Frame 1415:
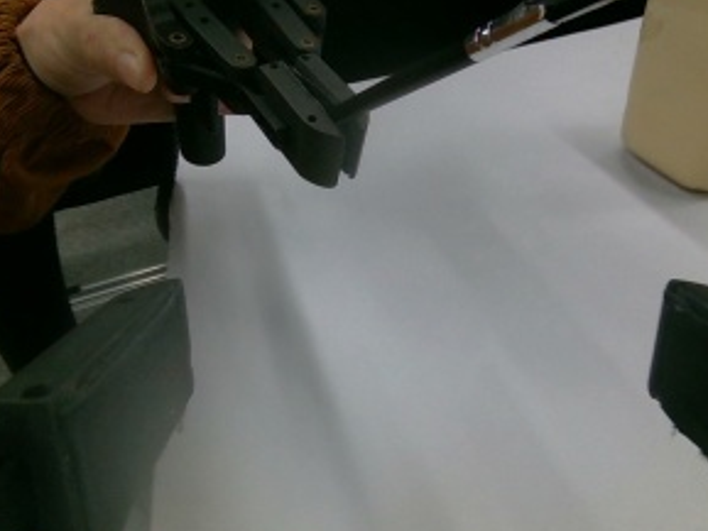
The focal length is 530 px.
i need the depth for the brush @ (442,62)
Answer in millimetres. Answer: 125 millimeters
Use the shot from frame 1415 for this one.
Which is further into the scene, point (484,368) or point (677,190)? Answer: point (677,190)
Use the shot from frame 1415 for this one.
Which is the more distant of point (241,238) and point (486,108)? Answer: point (486,108)
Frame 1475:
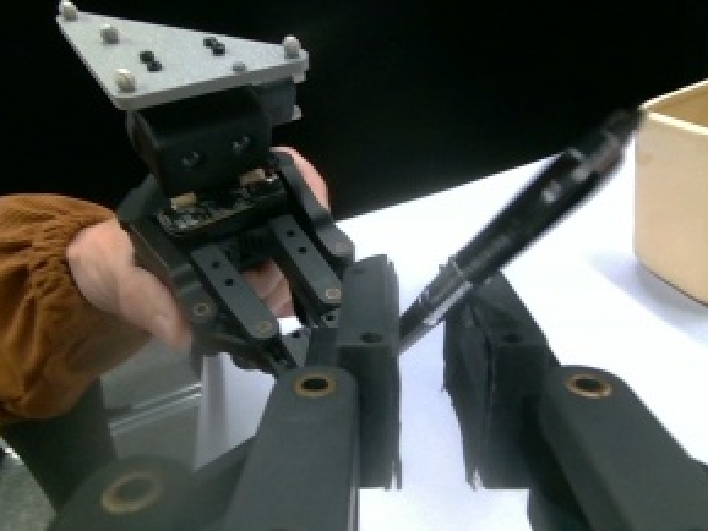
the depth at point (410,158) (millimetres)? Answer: 913 millimeters
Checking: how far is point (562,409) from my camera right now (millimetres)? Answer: 65 millimeters
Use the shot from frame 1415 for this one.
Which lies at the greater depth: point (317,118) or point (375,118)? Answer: point (375,118)
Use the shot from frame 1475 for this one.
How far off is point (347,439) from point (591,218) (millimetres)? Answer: 412 millimeters
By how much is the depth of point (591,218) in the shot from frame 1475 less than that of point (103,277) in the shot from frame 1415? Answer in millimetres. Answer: 1018 millimeters
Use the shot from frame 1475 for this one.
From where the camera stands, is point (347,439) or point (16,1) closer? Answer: point (347,439)
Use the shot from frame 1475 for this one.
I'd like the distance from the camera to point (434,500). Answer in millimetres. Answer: 253 millimeters
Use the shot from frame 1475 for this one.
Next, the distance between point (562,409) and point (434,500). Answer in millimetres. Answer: 211 millimeters
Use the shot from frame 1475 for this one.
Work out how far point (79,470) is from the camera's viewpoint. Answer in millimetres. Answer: 452 millimeters
